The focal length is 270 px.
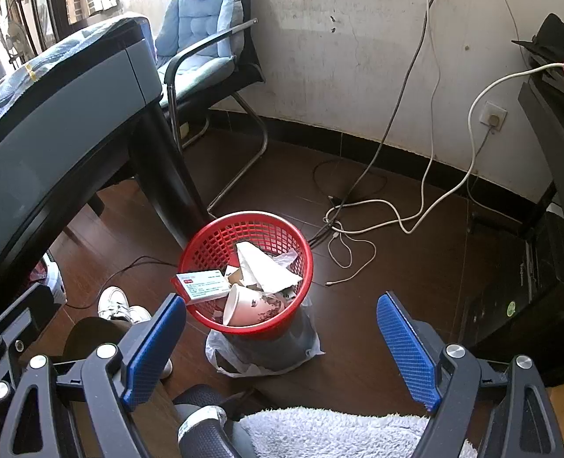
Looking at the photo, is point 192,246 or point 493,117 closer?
point 192,246

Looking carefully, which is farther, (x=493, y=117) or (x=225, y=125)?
(x=225, y=125)

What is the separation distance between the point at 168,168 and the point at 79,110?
0.578 feet

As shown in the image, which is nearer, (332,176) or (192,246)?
(192,246)

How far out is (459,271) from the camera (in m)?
0.758

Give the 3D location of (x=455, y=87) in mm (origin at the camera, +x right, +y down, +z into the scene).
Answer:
(569, -461, 658)

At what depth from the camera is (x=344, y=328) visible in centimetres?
71.4

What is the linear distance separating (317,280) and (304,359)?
0.835 ft

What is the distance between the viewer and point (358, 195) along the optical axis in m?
0.992

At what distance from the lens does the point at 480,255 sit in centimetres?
77.7

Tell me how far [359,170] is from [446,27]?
0.682 m

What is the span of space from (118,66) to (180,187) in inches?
8.63

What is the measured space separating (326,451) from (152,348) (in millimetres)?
153

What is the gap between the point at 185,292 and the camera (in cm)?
35.1

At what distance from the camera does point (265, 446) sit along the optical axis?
16.7cm

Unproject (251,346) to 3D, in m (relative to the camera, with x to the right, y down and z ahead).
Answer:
(-0.065, 0.251, 0.538)

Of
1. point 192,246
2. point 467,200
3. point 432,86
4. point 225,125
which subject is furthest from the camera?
point 225,125

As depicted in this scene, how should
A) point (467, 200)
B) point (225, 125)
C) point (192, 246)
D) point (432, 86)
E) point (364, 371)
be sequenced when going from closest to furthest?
point (192, 246) < point (364, 371) < point (432, 86) < point (467, 200) < point (225, 125)

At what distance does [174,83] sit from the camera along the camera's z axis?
59.0 centimetres

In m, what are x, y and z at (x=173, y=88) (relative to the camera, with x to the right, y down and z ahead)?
(-0.285, -0.366, 0.599)

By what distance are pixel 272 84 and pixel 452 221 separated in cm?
90.6

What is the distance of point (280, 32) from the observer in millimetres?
811

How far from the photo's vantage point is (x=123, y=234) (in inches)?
39.59
